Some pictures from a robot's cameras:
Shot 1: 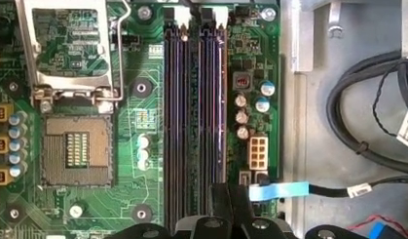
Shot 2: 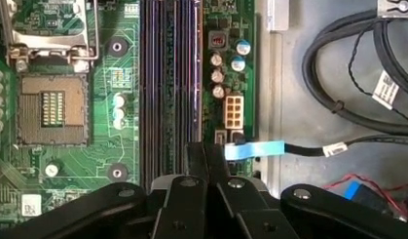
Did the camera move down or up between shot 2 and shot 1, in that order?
Up

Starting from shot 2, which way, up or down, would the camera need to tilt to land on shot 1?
Up

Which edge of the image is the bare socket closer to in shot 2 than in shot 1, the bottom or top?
Top

